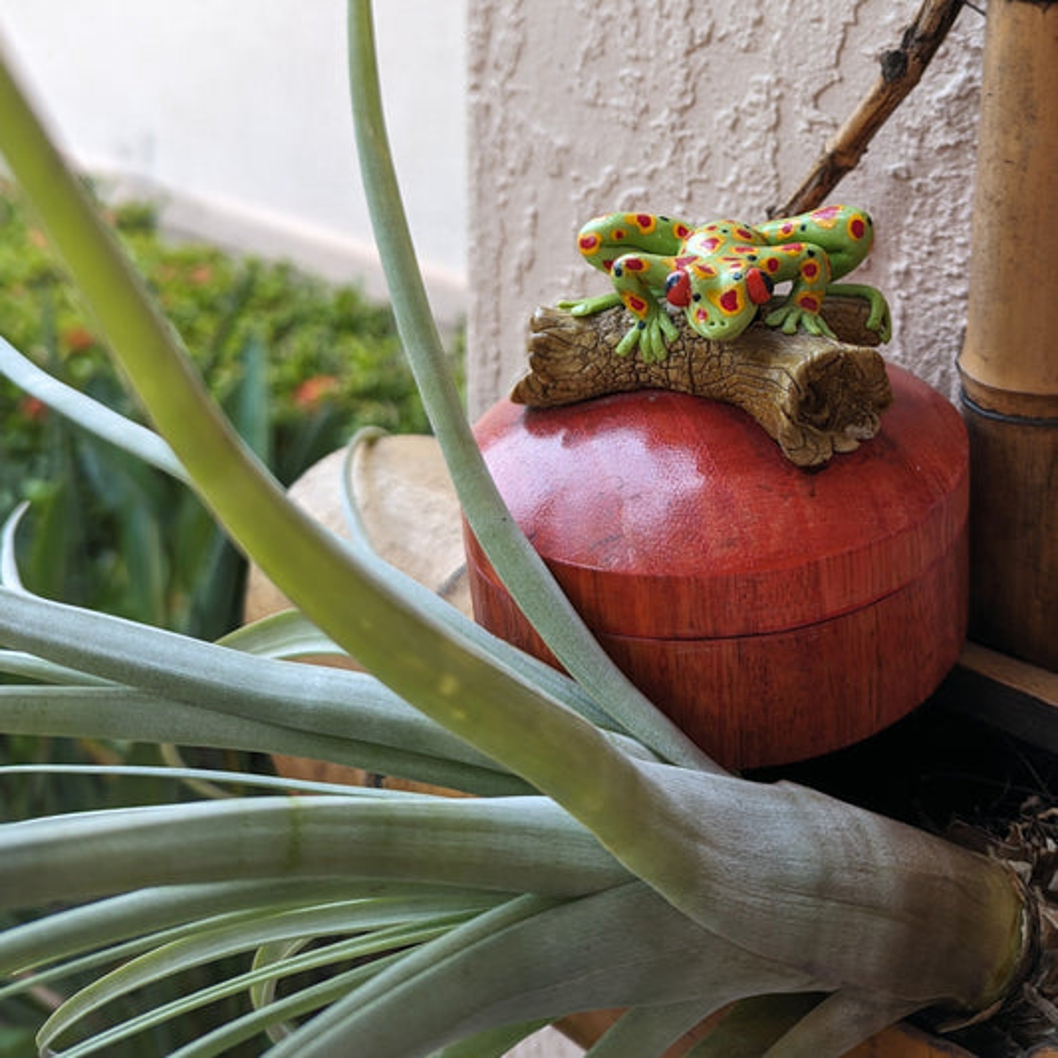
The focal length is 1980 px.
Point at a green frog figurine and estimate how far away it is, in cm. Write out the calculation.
Location: (727, 274)
Endpoints: (560, 302), (866, 255)
Apparent span = √((866 − 560)² + (302 − 255)²) = 310 px
Real span ≈ 8.0 cm
Distance from the camera = focal length × real span / apparent span = 1980 × 8.0 / 310 = 51.1 cm
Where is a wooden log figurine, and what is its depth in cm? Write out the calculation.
Location: (729, 370)
Endpoints: (530, 354), (888, 390)
Apparent span = √((888 − 530)² + (390 − 354)²) = 360 px
Real span ≈ 9.0 cm
Distance from the camera = focal length × real span / apparent span = 1980 × 9.0 / 360 = 49.5 cm
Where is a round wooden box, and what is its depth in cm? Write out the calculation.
Location: (745, 562)
Endpoints: (503, 495), (963, 618)
Apparent span = √((963 − 503)² + (618 − 495)²) = 476 px
Real span ≈ 11.8 cm
Distance from the camera = focal length × real span / apparent span = 1980 × 11.8 / 476 = 49.1 cm
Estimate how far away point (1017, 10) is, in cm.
49.6
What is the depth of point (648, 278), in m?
0.512
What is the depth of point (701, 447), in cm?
49.4
